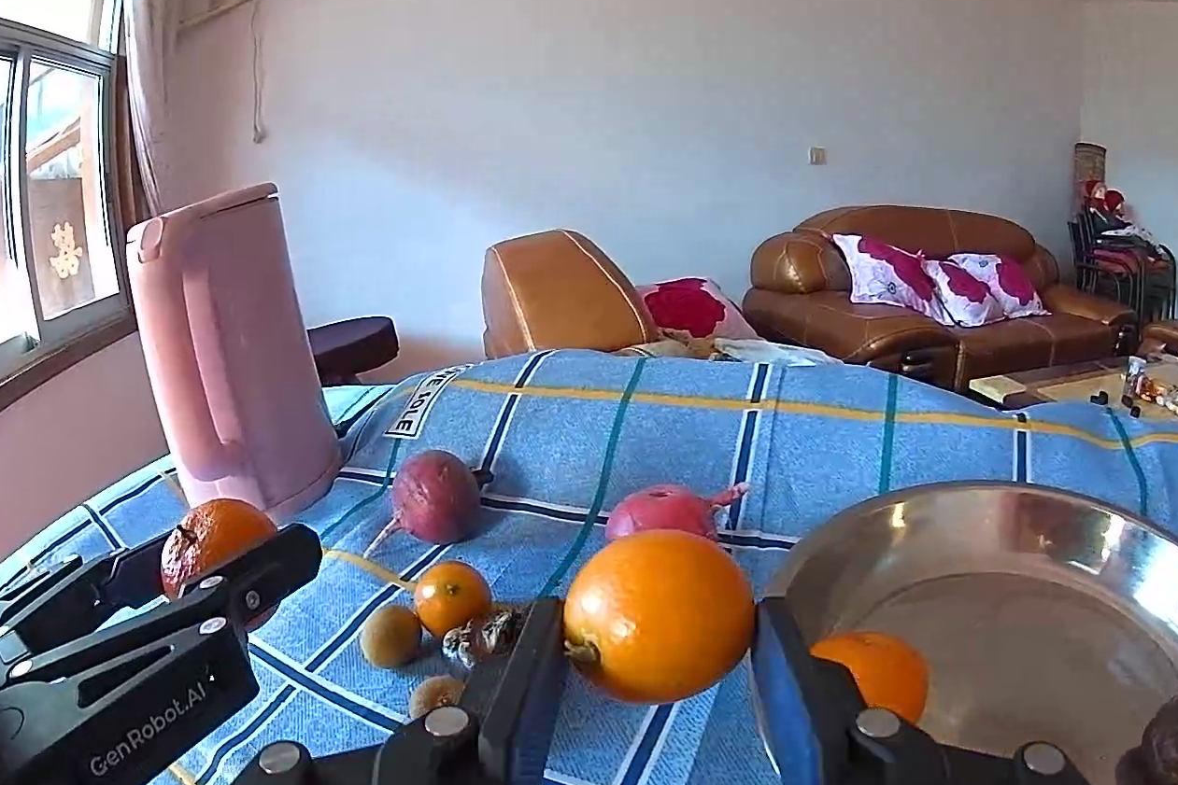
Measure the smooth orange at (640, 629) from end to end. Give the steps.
True span ≈ 3.5 cm
Edge pixels: (585, 675), (730, 557)
Span in pixels = √((730 - 585)² + (675 - 557)²) = 187 px
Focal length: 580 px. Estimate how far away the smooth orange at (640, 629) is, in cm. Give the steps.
Depth = focal length × true span / span in pixels = 580 × 3.5 / 187 = 10.9 cm
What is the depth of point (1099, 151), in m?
2.800
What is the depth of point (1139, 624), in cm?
19.6
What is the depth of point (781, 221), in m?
2.556
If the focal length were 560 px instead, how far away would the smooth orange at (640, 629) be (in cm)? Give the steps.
Depth = focal length × true span / span in pixels = 560 × 3.5 / 187 = 10.5 cm
